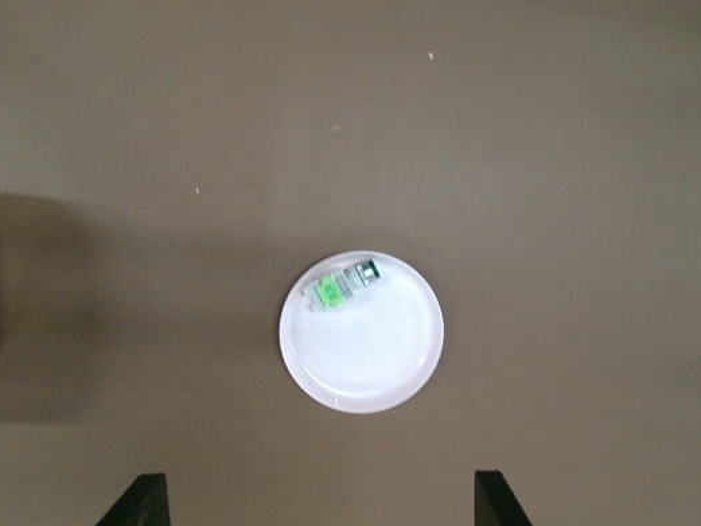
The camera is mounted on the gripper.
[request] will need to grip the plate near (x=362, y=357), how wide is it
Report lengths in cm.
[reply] 18.6
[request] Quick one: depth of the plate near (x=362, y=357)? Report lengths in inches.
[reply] 23.8
